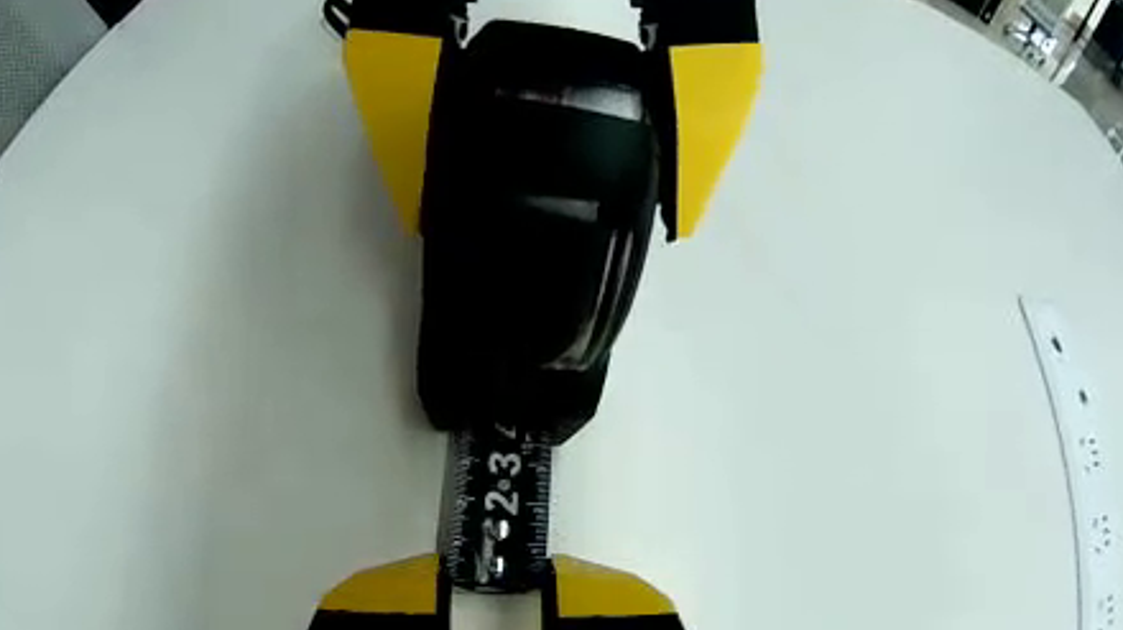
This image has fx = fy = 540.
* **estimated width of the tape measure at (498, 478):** 2.4 centimetres.
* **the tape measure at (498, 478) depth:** 12.3 centimetres.
